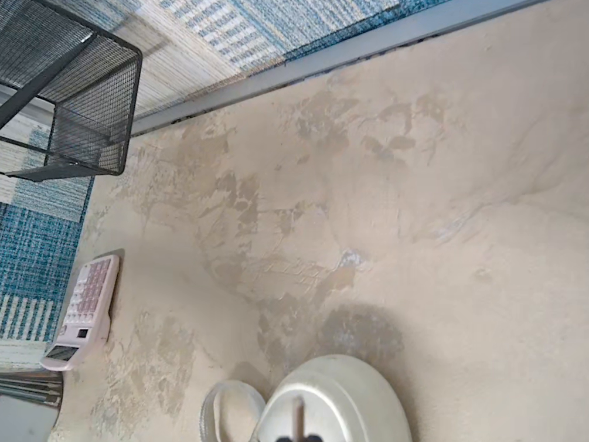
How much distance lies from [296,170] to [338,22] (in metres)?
0.12

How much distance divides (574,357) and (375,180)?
14.4 centimetres

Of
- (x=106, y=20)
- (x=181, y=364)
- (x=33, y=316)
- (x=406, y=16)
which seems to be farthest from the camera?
(x=33, y=316)

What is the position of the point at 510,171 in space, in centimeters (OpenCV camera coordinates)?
(11.3, -2.4, 20.8)

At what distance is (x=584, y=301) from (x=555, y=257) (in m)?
0.02

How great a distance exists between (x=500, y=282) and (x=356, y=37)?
230 mm

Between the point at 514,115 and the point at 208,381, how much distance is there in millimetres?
297

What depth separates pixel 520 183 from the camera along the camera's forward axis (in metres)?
0.20

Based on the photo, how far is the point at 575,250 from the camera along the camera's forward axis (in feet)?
0.59

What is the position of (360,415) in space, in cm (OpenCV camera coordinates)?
(3.2, 8.9, 19.0)

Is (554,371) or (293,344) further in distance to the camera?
(293,344)

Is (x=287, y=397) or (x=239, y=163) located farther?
(x=239, y=163)

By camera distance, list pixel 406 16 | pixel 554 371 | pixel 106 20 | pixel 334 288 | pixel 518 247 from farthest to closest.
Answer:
pixel 106 20
pixel 406 16
pixel 334 288
pixel 518 247
pixel 554 371

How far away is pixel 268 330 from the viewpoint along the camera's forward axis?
30.5 cm

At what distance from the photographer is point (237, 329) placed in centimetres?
33.1

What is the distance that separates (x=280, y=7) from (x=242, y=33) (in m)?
0.06

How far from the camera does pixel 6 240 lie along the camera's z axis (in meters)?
0.68

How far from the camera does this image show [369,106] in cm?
28.9

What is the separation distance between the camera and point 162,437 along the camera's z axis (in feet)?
1.22

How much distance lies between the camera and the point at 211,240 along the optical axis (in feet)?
1.29

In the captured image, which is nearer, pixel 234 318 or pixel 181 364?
pixel 234 318

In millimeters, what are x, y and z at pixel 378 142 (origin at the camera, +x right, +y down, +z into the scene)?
(58, -50, 275)

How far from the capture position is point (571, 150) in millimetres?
190
